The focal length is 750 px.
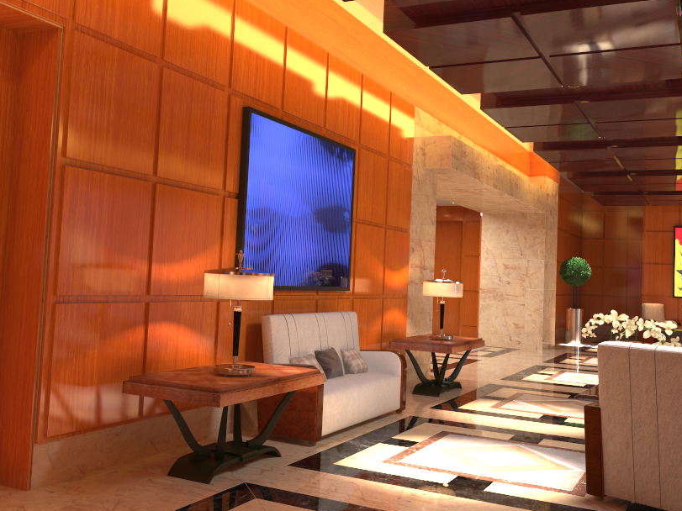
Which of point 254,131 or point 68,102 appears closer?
point 68,102

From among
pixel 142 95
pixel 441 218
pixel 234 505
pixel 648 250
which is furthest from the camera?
pixel 648 250

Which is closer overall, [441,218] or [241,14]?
[241,14]

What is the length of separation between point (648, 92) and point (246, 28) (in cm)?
445

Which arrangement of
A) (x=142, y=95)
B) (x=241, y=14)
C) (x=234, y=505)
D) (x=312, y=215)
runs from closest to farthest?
(x=234, y=505), (x=142, y=95), (x=241, y=14), (x=312, y=215)

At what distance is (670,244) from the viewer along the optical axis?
60.4 ft

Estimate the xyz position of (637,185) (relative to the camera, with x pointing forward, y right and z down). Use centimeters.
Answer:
(1466, 577, -138)

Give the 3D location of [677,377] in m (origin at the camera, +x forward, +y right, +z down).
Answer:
(4.13, 1.83, 0.66)

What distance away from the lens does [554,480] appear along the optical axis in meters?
4.98

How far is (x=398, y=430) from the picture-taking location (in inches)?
249

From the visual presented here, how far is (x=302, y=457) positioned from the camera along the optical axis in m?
5.24

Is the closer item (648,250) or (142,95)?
(142,95)

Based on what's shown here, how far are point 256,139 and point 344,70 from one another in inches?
75.3

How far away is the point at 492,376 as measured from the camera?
1037 centimetres

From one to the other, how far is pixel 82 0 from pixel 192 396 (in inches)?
95.1

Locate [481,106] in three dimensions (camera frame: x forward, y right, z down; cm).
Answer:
(864, 163, -173)

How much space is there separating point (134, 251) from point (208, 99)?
136cm

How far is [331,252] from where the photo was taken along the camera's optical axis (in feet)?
23.7

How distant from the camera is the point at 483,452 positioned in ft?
18.7

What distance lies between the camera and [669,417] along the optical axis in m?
4.18

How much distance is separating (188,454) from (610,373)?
2626 millimetres

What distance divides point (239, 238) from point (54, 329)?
6.18 feet

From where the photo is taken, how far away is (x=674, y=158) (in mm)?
11412
